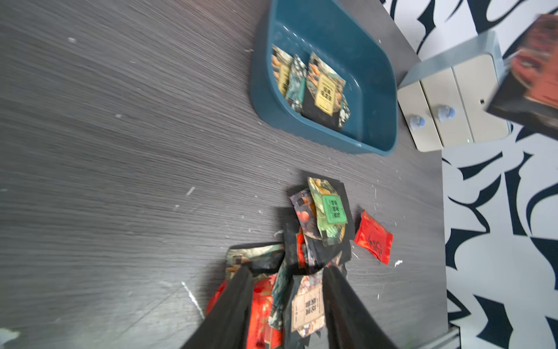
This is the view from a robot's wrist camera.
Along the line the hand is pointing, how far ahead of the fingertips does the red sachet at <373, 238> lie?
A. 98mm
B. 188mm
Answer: B
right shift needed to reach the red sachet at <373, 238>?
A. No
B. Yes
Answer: B
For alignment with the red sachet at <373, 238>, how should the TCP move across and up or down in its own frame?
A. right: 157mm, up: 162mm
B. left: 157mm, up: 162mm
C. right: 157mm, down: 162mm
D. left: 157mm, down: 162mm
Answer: C
